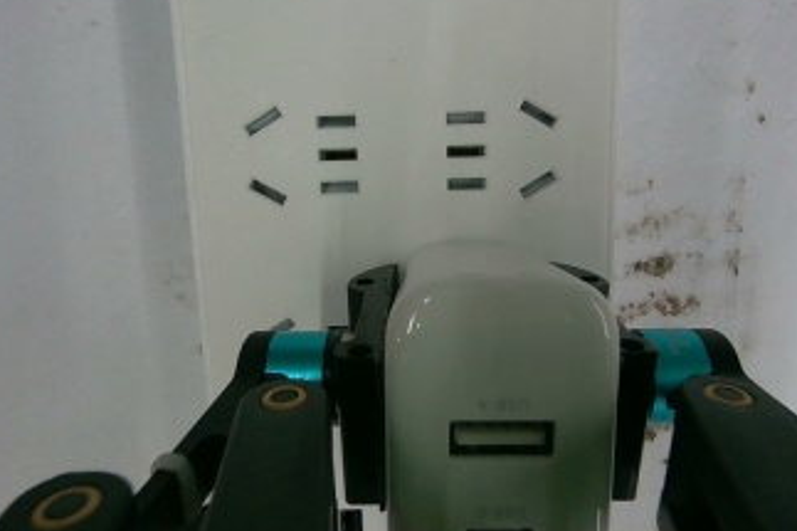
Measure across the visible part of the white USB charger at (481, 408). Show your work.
Physical size ≈ 3.0 cm
Edges: (386, 408), (615, 408)
Size in the image = 615 - 386 = 229 px
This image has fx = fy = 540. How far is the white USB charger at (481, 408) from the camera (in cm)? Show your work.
Depth = focal length * physical size / size in the image = 540 * 3.0 / 229 = 7.1 cm
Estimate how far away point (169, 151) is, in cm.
13.2
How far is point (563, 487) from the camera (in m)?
0.07
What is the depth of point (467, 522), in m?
0.07
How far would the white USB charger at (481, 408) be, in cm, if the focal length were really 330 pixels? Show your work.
Depth = focal length * physical size / size in the image = 330 * 3.0 / 229 = 4.3 cm
